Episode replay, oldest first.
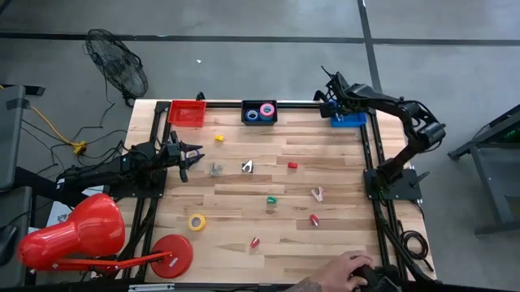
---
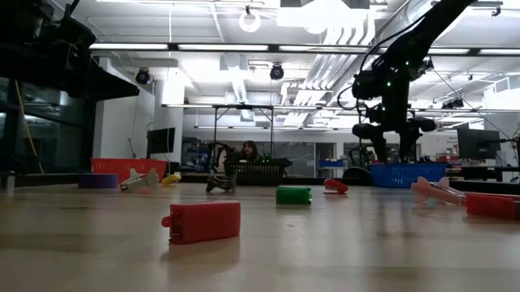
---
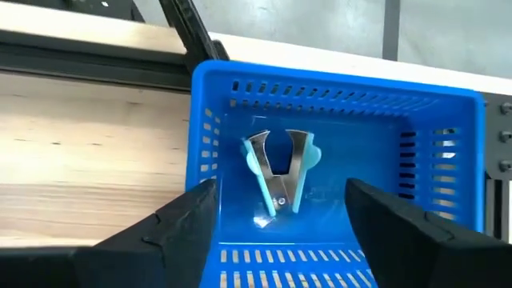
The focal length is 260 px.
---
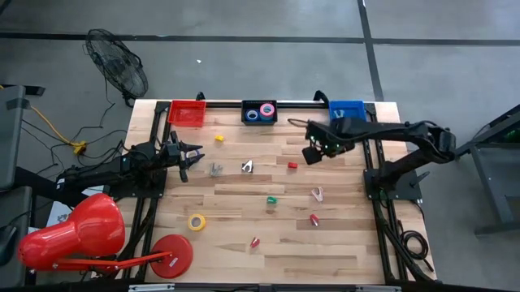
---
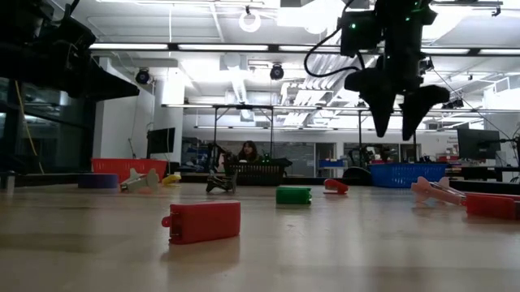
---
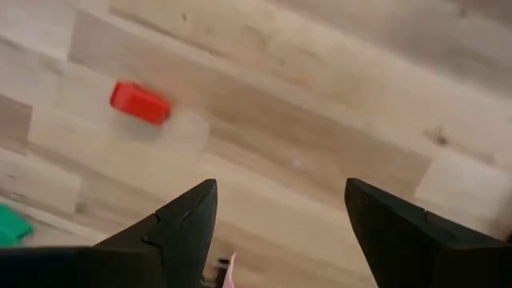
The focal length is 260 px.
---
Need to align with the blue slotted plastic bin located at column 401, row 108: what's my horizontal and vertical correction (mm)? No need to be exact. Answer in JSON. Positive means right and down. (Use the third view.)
{"right_mm": 77, "down_mm": -20}
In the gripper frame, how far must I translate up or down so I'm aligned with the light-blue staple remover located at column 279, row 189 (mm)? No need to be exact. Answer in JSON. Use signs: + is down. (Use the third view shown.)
{"down_mm": 30}
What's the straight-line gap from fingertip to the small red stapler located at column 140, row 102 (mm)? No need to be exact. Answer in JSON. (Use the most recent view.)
{"estimate_mm": 128}
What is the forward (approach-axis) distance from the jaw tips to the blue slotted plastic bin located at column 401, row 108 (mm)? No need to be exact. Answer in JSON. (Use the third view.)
{"estimate_mm": 62}
